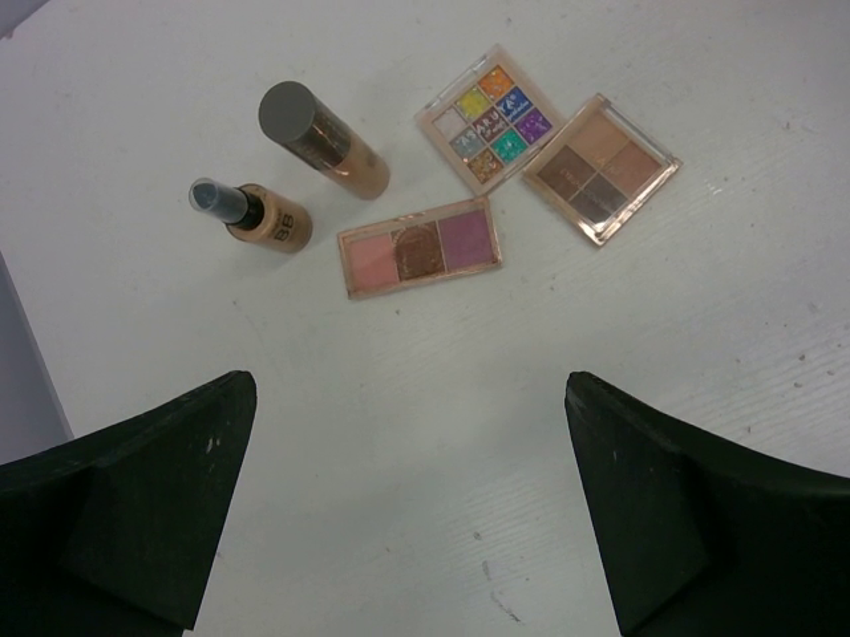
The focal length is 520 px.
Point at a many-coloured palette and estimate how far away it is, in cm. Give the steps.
Position in the image: (492, 120)
Endpoints: (447, 159), (533, 84)
Size in pixels = sqrt((533 - 447)^2 + (159 - 84)^2) = 114 px
Physical size: about 7.1 cm
Depth = focal length * physical size / size in pixels = 520 * 7.1 / 114 = 32.4 cm
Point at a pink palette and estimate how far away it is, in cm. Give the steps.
Position in the image: (446, 242)
Endpoints: (343, 265), (495, 231)
Size in pixels = sqrt((495 - 343)^2 + (265 - 231)^2) = 156 px
Physical size: about 10.4 cm
Depth = focal length * physical size / size in pixels = 520 * 10.4 / 156 = 34.7 cm
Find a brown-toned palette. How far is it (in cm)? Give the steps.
Position in the image: (600, 169)
Endpoints: (561, 213), (638, 129)
Size in pixels = sqrt((638 - 561)^2 + (213 - 129)^2) = 114 px
Physical size: about 6.8 cm
Depth = focal length * physical size / size in pixels = 520 * 6.8 / 114 = 31.0 cm
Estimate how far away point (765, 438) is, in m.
0.294
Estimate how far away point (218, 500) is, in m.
0.126
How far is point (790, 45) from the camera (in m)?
0.297
